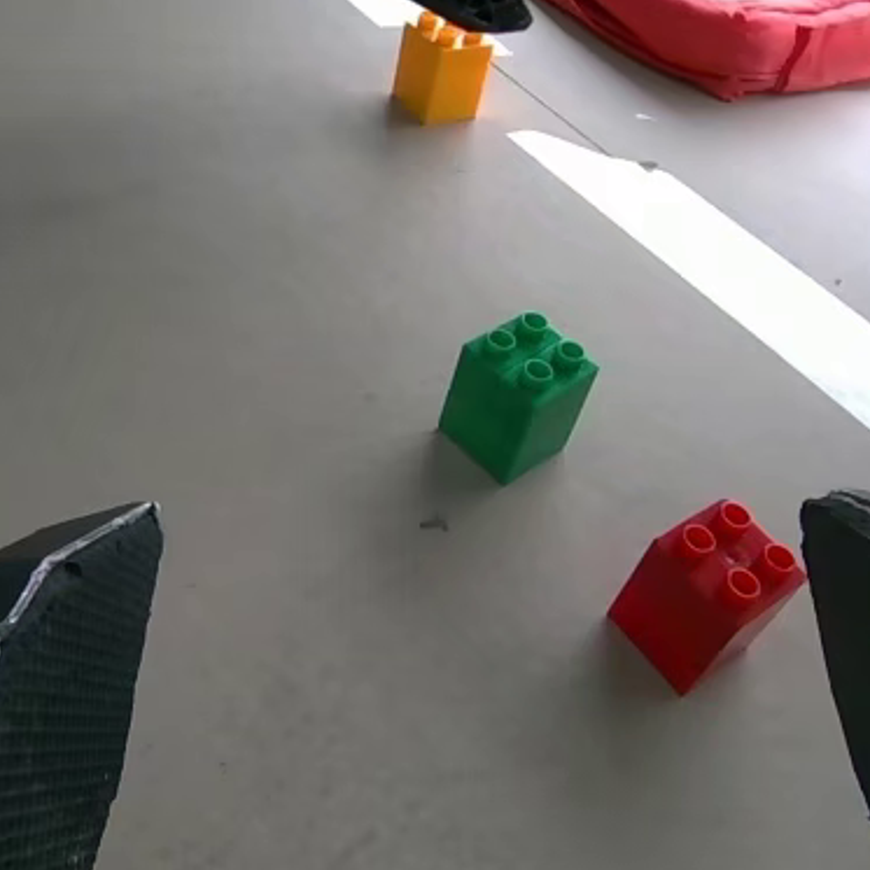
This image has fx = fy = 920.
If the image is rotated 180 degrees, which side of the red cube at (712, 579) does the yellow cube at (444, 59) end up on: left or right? right
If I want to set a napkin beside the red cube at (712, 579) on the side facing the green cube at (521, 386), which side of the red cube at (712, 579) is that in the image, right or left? left
